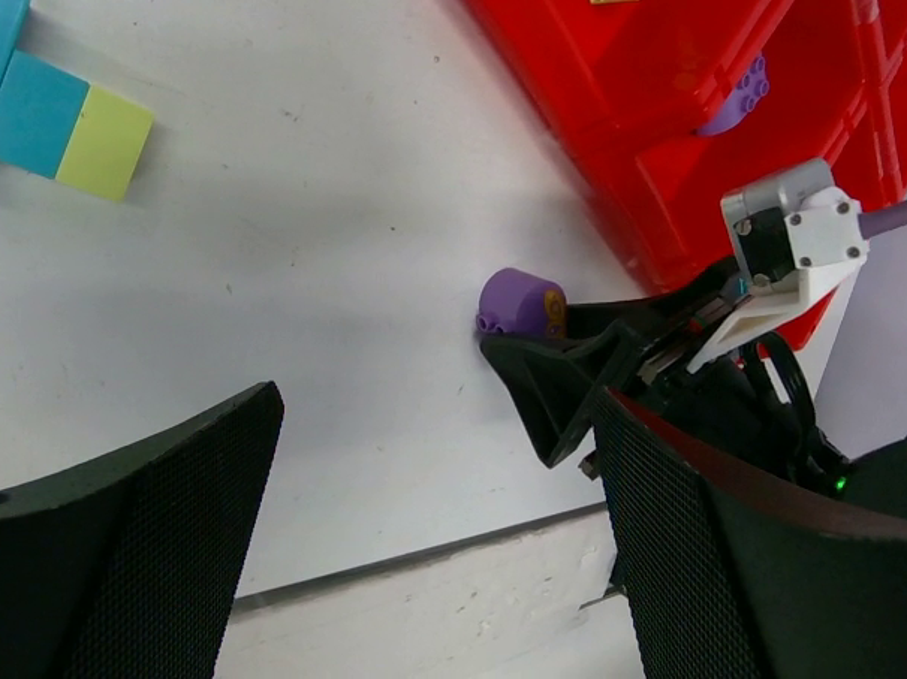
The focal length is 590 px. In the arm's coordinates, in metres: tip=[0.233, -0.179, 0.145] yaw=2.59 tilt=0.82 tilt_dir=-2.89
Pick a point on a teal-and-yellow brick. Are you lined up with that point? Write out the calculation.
Teal-and-yellow brick: at (48, 118)
Spot straight below the gripper: (256, 281)
Offset right in the picture ~ -0.066 m
Offset up in the picture ~ 0.067 m
Picture right, in the arm's axes = (cos(yaw), sin(yaw)) = (cos(2.59), sin(2.59)) = (-0.852, 0.524)
Picture up, in the arm's axes = (-sin(yaw), cos(yaw)) = (-0.524, -0.852)
Move = offset right * picture right + offset up * picture up = -0.066 * (-0.852, 0.524) + 0.067 * (-0.524, -0.852) = (0.021, -0.092) m
New position = tip + move = (0.233, -0.179) + (0.021, -0.092) = (0.254, -0.271) m
Distance to move = sqrt(0.021**2 + (-0.092)**2) = 0.094 m
Lined up (within 0.02 m)? 0.094 >= 0.02, so no
